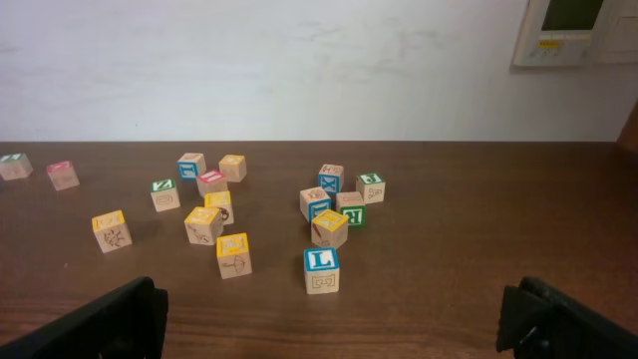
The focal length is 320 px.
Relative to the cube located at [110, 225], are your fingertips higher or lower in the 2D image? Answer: lower
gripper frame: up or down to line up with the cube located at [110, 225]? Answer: down
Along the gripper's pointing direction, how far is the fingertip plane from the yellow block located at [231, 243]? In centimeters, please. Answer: 19.8
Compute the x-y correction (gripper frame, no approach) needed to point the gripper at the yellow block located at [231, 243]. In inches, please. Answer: 3.4 to the left and 4.9 down
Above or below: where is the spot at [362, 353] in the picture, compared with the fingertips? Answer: below
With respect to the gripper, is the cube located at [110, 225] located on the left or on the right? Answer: left
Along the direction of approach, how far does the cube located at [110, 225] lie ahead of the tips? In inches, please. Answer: 9.0
